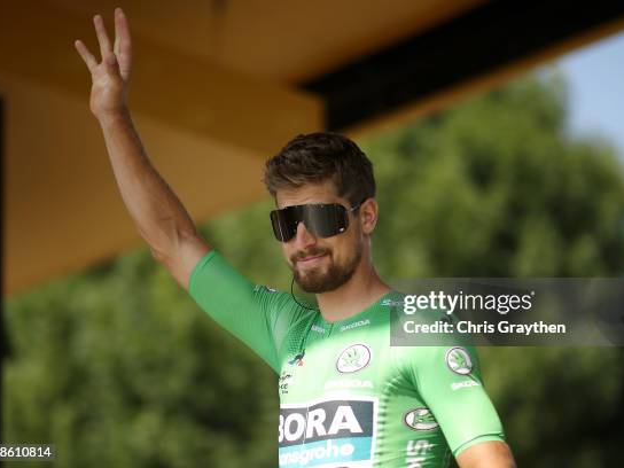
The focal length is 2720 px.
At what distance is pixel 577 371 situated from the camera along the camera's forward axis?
29266 millimetres

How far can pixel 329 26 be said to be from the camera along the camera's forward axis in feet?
33.9

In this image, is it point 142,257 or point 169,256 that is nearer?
point 169,256

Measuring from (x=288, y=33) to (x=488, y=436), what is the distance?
236 inches

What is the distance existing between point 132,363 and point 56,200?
76.0 feet

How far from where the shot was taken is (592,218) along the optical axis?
1151 inches

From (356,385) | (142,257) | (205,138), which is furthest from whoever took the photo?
(142,257)

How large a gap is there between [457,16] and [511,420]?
17.9 m

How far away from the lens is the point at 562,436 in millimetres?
29704

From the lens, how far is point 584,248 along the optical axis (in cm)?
2681

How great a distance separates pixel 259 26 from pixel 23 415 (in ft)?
60.5

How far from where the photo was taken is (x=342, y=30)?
10.4 m

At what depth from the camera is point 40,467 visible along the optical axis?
3352cm

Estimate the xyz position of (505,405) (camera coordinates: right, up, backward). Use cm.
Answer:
(198, -176, -2796)

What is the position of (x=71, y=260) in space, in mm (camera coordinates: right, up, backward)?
(-1166, -131, -13225)

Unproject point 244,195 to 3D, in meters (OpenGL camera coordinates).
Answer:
(-0.28, 0.16, -11.32)

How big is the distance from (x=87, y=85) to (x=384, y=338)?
2.34 m

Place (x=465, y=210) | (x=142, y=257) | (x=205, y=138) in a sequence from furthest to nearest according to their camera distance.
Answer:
1. (x=142, y=257)
2. (x=465, y=210)
3. (x=205, y=138)

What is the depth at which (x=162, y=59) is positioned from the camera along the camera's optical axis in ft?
28.9

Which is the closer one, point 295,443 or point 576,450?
point 295,443

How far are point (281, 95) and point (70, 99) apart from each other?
1.38 m

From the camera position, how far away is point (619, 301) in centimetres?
554

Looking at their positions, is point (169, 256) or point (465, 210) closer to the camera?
point (169, 256)
